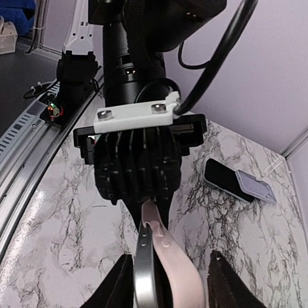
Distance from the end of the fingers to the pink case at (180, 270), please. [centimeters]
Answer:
About 2.1cm
